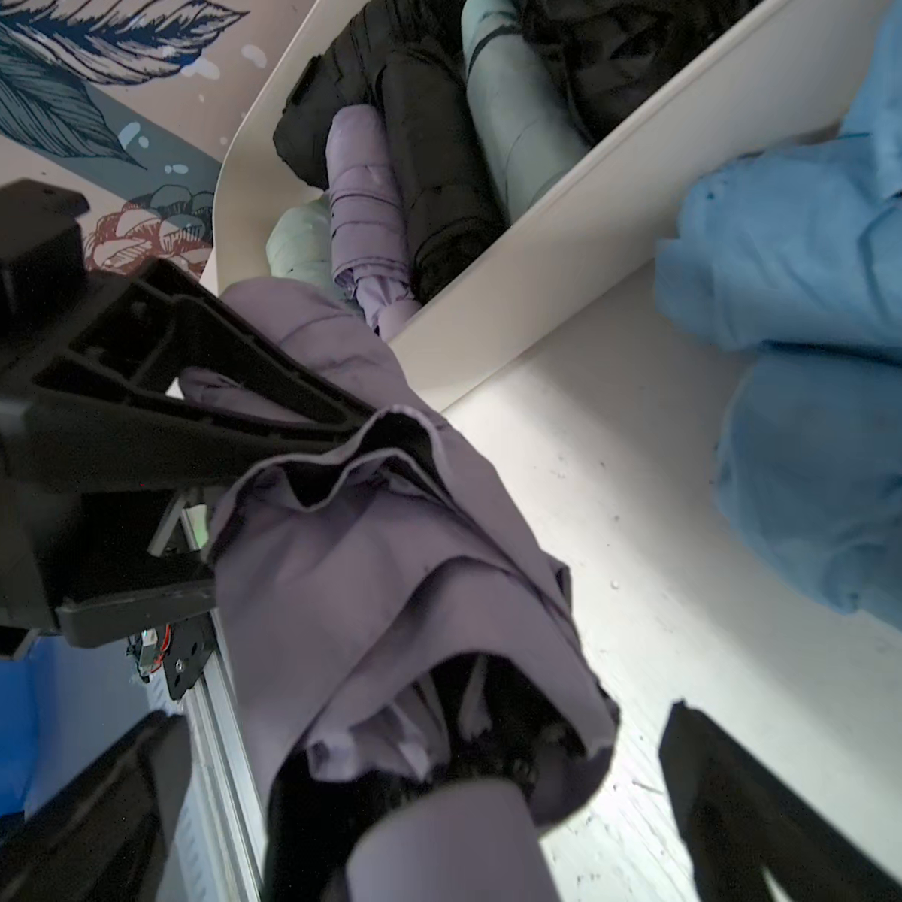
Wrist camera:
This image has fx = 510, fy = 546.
Moving straight along its axis, the tool tip reaches the level of the storage box at (555, 258) after 13.7 cm.
To line the gripper up with the lilac umbrella at (382, 562), it should move 0.7 cm to the left and 3.1 cm up.
Relative to the jaws, the side-to-side position of the storage box at (555, 258) is 4.9 cm to the right.
Counting only the direction the gripper points, the lilac umbrella at (382, 562) is ahead of the jaw tips by 0.8 cm.
In the camera picture, the vertical way to aim at the storage box at (555, 258) is up.
